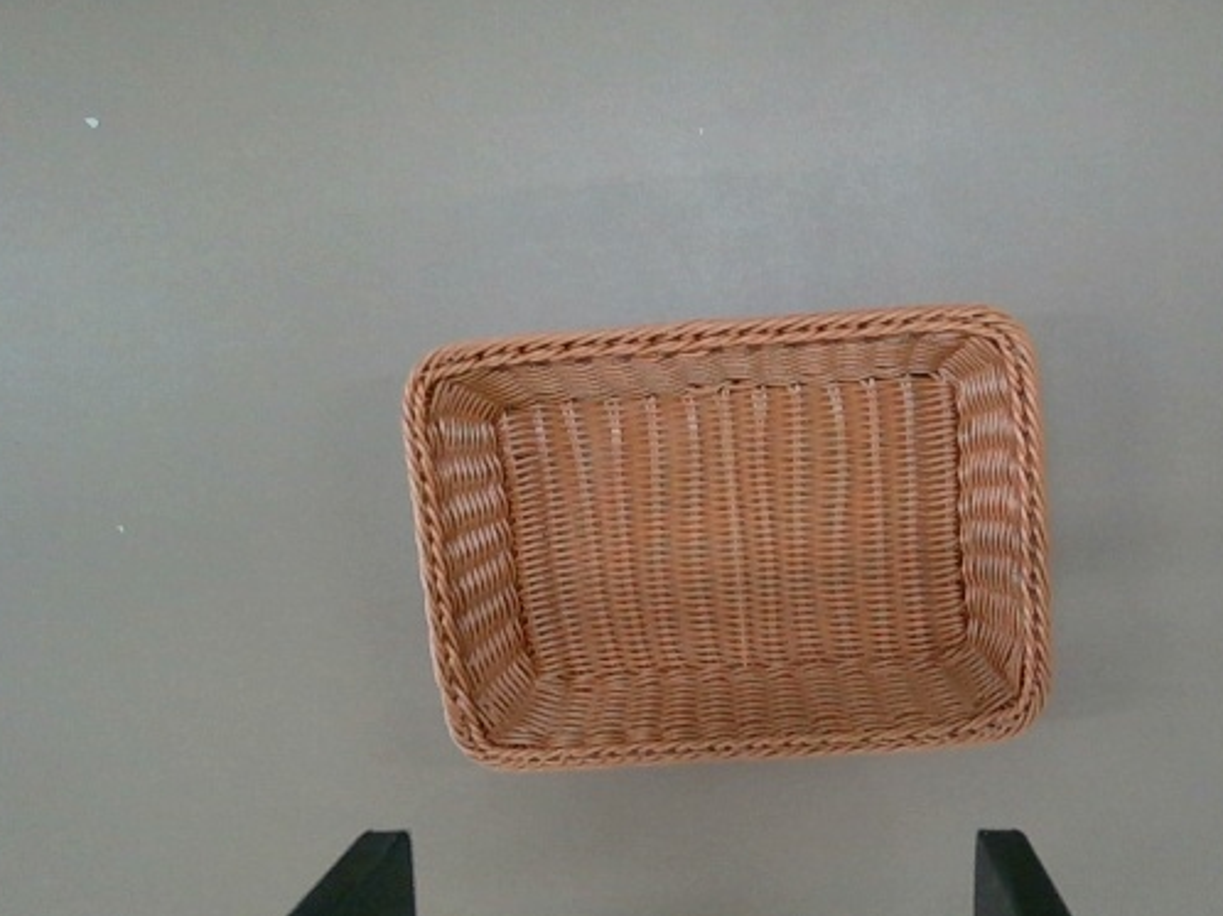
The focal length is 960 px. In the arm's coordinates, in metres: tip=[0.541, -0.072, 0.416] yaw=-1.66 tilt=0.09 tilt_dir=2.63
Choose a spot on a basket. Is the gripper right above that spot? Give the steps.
Basket: pixel (713, 541)
Where the gripper would land: (765, 478)
Offset right in the image ≈ -0.032 m
Offset up in the image ≈ -0.038 m
Image right, in the arm's axes = (cos(yaw), sin(yaw)) = (cos(-1.66), sin(-1.66)) = (-0.089, -0.996)
Image up, in the arm's axes = (-sin(yaw), cos(yaw)) = (0.996, -0.089)
Move = offset right * image right + offset up * image up = -0.032 * (-0.089, -0.996) + (-0.038) * (0.996, -0.089) = (-0.035, 0.035) m
Goal = tip + move = (0.541, -0.072) + (-0.035, 0.035) = (0.506, -0.037) m
Length of the move = sqrt((-0.035)^2 + 0.035^2) = 0.049 m
Lined up (within 0.02 m)? 0.049 >= 0.02, so no
